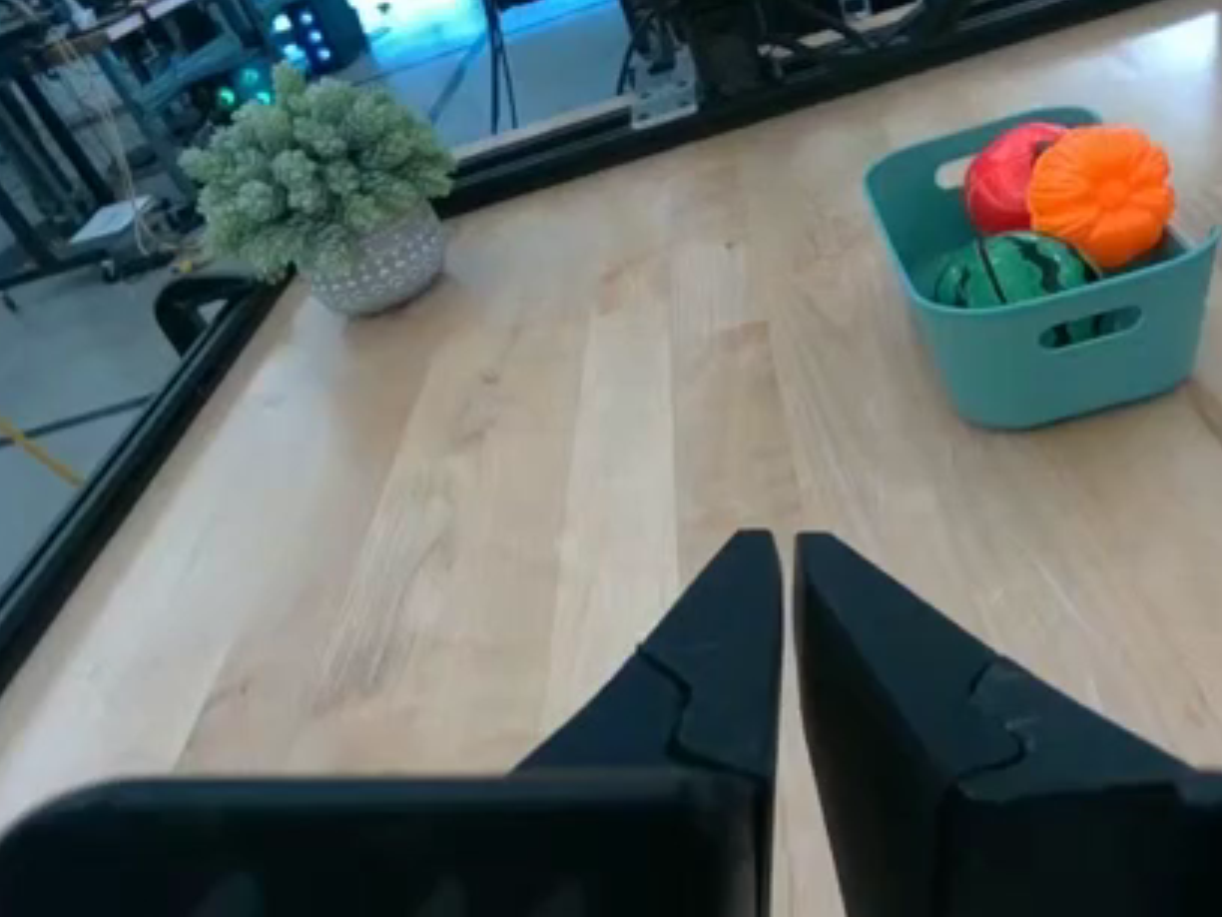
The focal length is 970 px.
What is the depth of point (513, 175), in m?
0.731
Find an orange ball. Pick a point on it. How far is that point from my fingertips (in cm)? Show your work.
Where the fingertips would meet: at (792, 582), depth ≈ 11.0 cm
Orange ball: at (1097, 190), depth ≈ 34.8 cm
Forward = object depth - fingertip depth = 34.8 - 11.0 = 23.8 cm
Right of the fingertips ≈ 13.2 cm
Down from the fingertips ≈ -9.9 cm
Distance = √(forward² + right² + down²) = √(23.8² + 13.2² + (-9.9)²) = 29.0 cm
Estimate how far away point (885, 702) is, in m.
0.071
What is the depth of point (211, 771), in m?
0.334
